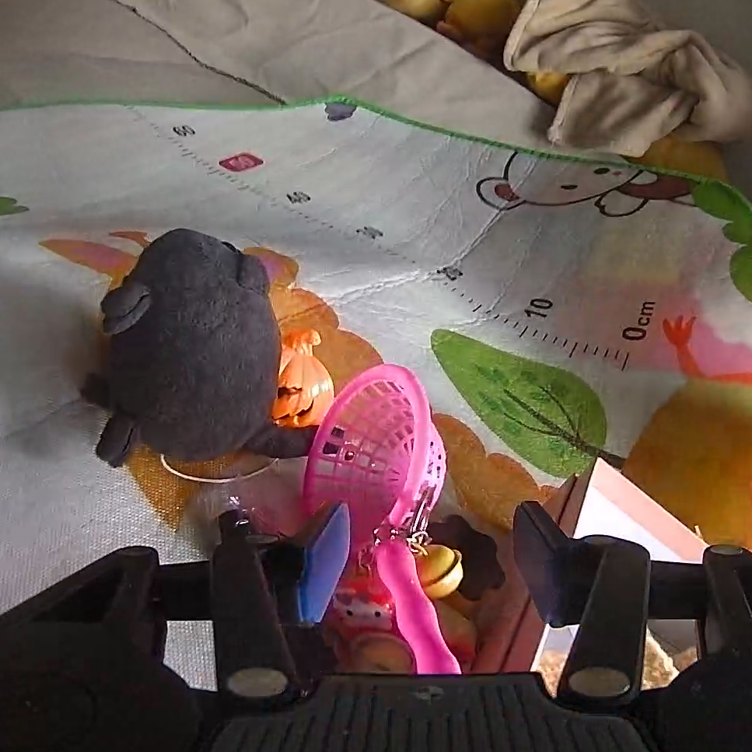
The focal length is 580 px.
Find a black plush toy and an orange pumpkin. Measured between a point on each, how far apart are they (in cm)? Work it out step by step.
Black plush toy: pixel (195, 348), depth ≈ 18.9 cm
Orange pumpkin: pixel (304, 379), depth ≈ 26.2 cm
Difference in the image plane ≈ 2.6 cm
Depth difference = 26.2 − 18.9 = 7.3 cm
Total distance = √(difference in the image plane² + depth difference²) = √(2.6² + 7.3²) = 7.7 cm
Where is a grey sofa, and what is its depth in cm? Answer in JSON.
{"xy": [148, 22], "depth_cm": 101.0}
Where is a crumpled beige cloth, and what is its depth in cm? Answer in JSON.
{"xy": [631, 68], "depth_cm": 82.3}
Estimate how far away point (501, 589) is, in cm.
21.6
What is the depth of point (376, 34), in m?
0.989
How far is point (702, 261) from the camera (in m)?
0.501
